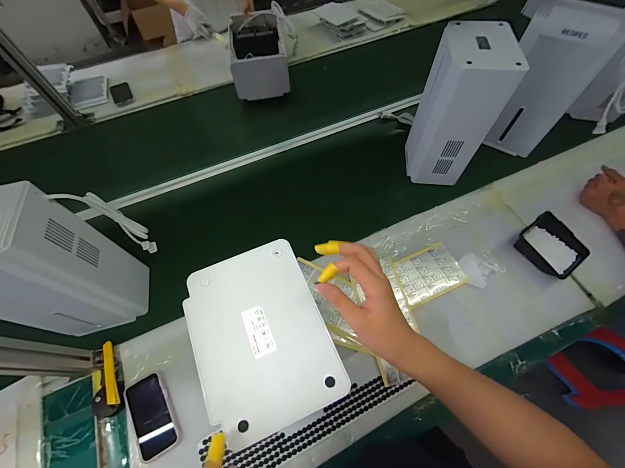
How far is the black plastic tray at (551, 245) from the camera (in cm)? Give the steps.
Opposite edges: (525, 227), (571, 272)
Physical span across the line of sight ~ 16.4 cm
Span in pixels = sqrt((571 - 525)**2 + (272 - 227)**2) = 64 px
Focal length ~ 280 px
Distance from the camera = focal length * physical span / span in pixels = 280 * 16.4 / 64 = 71.8 cm
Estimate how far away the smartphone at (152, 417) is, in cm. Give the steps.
Opposite edges: (141, 379), (162, 453)
Physical span across the line of sight ~ 15.8 cm
Span in pixels = sqrt((162 - 141)**2 + (453 - 379)**2) = 77 px
Distance from the camera = focal length * physical span / span in pixels = 280 * 15.8 / 77 = 57.5 cm
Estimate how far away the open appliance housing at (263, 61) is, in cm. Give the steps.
Opposite edges: (252, 14), (264, 99)
Physical span across the line of sight ~ 33.0 cm
Span in pixels = sqrt((264 - 252)**2 + (99 - 14)**2) = 86 px
Distance from the camera = focal length * physical span / span in pixels = 280 * 33.0 / 86 = 107.4 cm
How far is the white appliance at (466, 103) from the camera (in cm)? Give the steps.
Opposite edges: (496, 21), (441, 185)
Physical span across the line of sight ~ 45.8 cm
Span in pixels = sqrt((496 - 441)**2 + (185 - 21)**2) = 173 px
Distance from the camera = focal length * physical span / span in pixels = 280 * 45.8 / 173 = 74.1 cm
